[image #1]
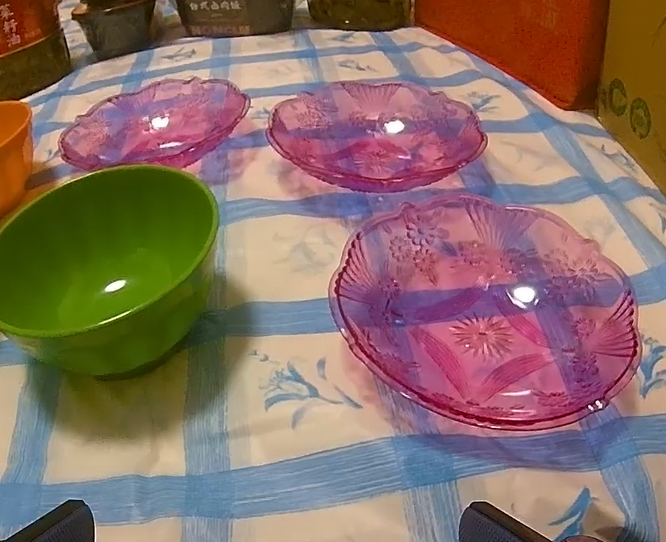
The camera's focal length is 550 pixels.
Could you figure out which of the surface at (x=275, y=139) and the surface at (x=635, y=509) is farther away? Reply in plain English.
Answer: That's the surface at (x=275, y=139).
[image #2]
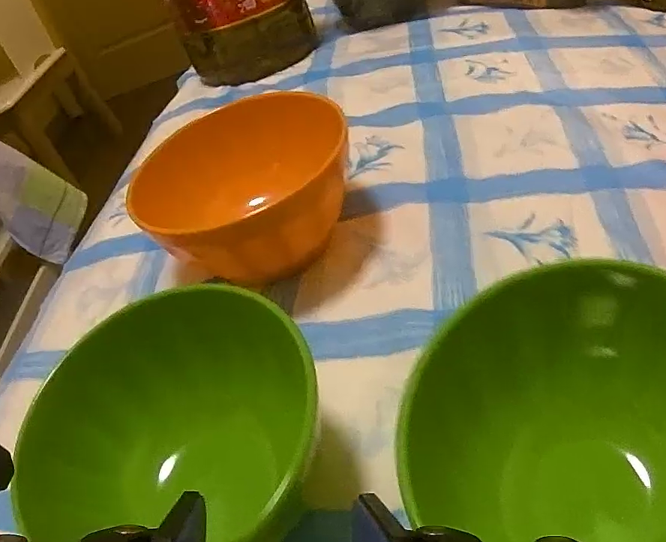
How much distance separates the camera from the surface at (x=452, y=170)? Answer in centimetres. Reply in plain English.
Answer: Depth: 40.3 centimetres.
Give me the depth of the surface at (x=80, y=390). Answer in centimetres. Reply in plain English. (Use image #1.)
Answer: The depth is 31.3 centimetres.
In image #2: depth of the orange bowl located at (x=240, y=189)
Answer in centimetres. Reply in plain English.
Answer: Approximately 41.7 centimetres.
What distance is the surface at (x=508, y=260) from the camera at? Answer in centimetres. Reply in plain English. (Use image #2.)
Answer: The depth is 32.8 centimetres.
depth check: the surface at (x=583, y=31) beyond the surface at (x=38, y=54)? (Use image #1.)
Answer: no
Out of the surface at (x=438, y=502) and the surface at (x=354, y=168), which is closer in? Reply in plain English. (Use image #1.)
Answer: Closer: the surface at (x=438, y=502)
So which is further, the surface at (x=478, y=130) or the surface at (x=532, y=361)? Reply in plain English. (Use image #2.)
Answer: The surface at (x=478, y=130) is more distant.
